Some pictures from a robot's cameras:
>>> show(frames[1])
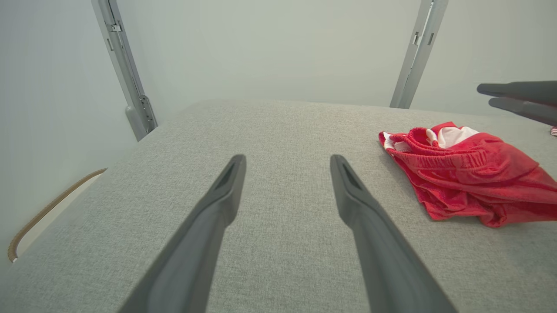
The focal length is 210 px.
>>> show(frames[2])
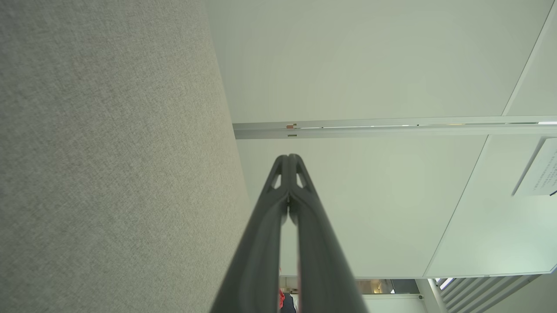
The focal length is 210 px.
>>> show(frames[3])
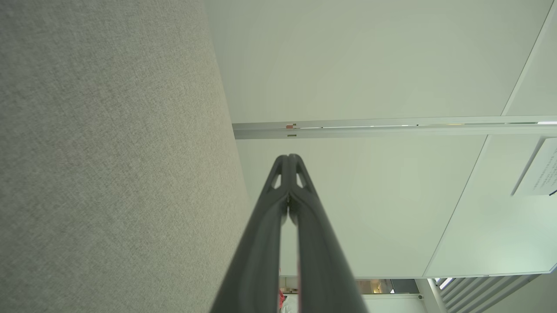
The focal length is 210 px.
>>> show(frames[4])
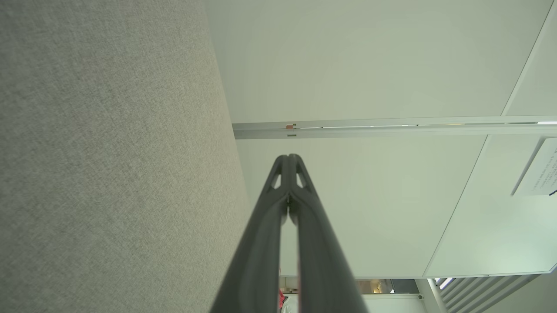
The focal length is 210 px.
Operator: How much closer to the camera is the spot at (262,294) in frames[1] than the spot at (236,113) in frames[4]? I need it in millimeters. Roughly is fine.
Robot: 609
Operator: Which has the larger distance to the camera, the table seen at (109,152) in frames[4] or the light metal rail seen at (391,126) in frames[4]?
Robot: light metal rail
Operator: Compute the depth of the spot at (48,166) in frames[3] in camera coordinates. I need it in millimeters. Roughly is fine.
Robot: 125
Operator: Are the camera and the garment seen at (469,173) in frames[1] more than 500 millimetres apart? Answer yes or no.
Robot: no
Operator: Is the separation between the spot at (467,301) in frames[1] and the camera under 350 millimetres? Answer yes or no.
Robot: yes
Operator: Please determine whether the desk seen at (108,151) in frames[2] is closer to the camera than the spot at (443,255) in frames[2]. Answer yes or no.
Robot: yes
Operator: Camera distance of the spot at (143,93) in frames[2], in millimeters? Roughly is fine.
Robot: 201
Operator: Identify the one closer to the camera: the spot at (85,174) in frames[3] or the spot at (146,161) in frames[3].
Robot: spot at (85,174) in frames[3]
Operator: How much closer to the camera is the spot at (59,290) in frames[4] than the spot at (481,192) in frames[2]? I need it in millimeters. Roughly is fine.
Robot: 706
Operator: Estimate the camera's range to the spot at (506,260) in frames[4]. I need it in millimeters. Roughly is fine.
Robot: 1010
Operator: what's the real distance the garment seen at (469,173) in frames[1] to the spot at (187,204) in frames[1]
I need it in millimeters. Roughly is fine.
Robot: 304
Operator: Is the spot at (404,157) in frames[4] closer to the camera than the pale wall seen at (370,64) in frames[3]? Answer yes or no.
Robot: no
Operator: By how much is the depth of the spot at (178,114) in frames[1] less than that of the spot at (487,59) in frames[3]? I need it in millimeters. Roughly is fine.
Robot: 108
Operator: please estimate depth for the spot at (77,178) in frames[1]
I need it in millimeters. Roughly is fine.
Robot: 583
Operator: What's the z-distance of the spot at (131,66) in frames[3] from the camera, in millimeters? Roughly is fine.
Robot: 187
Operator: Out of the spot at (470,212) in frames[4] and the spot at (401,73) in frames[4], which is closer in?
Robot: spot at (401,73) in frames[4]
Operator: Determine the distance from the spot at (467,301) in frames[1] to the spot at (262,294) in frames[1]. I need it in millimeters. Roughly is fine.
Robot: 175
